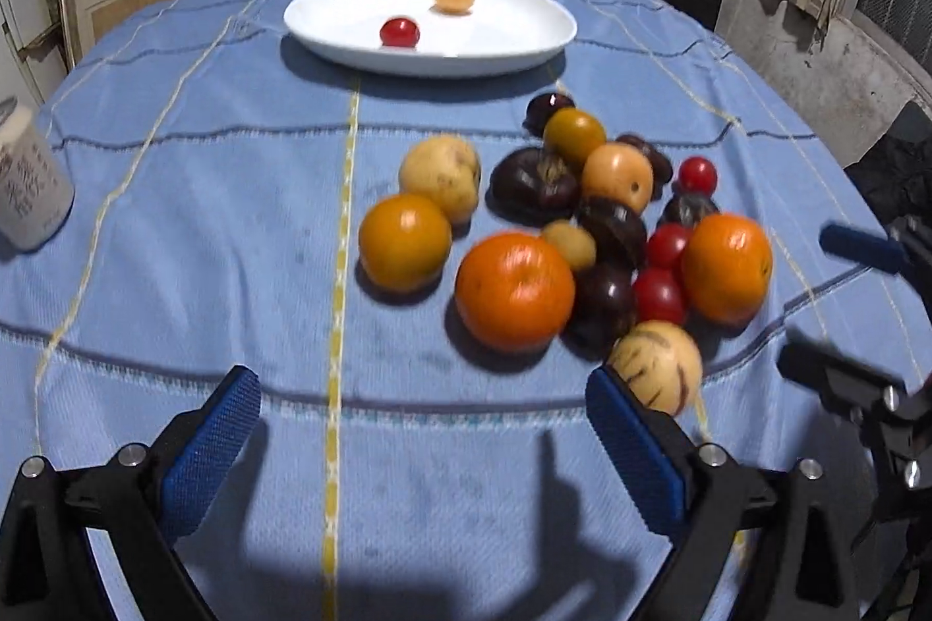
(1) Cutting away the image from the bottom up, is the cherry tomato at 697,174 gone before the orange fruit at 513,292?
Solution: no
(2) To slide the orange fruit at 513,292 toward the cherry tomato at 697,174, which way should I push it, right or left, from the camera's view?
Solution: right
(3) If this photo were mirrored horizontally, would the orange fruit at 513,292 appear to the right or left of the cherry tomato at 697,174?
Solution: right
